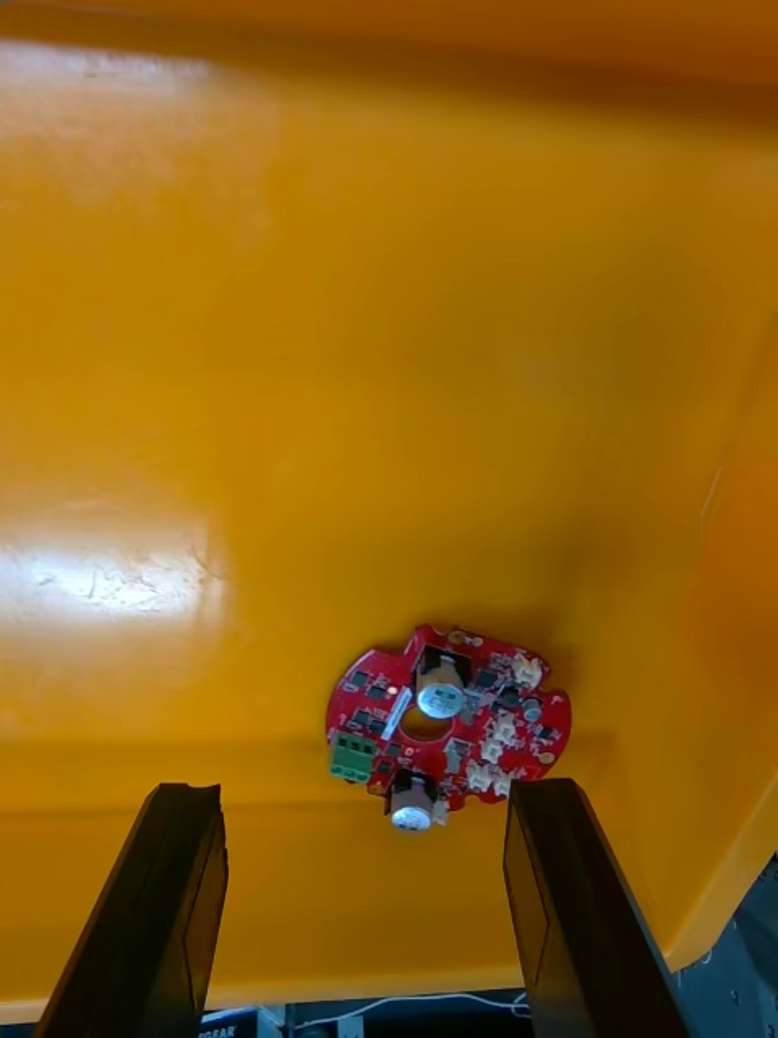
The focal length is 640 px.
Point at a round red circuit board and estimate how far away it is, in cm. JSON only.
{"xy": [503, 722], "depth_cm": 23.0}
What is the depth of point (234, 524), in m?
0.198
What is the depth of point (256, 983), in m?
0.221
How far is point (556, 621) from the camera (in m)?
0.230
